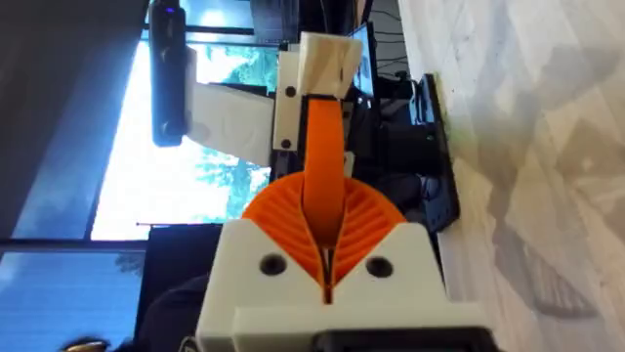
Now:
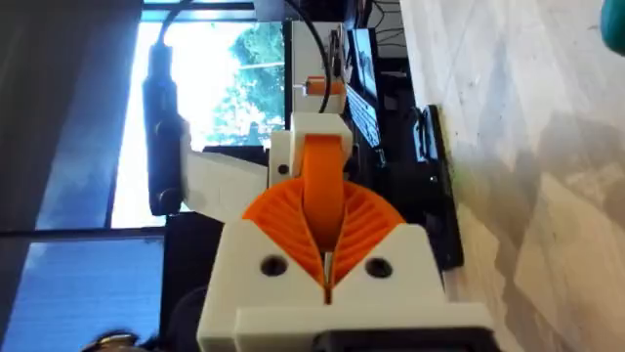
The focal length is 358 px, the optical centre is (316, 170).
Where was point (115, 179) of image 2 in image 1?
[99, 193]
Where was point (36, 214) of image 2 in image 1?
[14, 222]
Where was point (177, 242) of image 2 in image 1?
[159, 255]
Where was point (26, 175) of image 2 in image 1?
[8, 182]
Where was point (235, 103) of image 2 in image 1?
hidden
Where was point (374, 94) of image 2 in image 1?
[369, 90]
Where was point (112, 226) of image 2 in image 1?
[92, 238]
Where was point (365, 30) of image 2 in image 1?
[363, 30]
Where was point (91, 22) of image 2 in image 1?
[91, 36]
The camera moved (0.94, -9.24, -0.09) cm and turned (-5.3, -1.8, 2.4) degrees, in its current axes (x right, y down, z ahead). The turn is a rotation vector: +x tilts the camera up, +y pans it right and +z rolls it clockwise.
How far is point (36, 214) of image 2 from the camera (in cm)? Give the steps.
Same point in image 1: (14, 222)
Lens distortion: small
With the camera's turn undone = (14, 222) rotated by (5.3, 1.8, -2.4) degrees = (37, 200)
Disparity in y = 200 - 214 = -14 px
Pixels from centre = 200 - 170 = 30 px
Depth = (focal length · move down - pixels from centre · move ahead) / disparity = (358 · (-9.24) - 30 · (-0.09)) / (-14) = (-3307.92 - (-2.7)) / (-14) = -3305.22 / (-14) = 236.1 cm
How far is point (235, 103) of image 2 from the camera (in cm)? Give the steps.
Same point in image 1: hidden, so can't triangulate
Estimated depth ≈ 305.5 cm
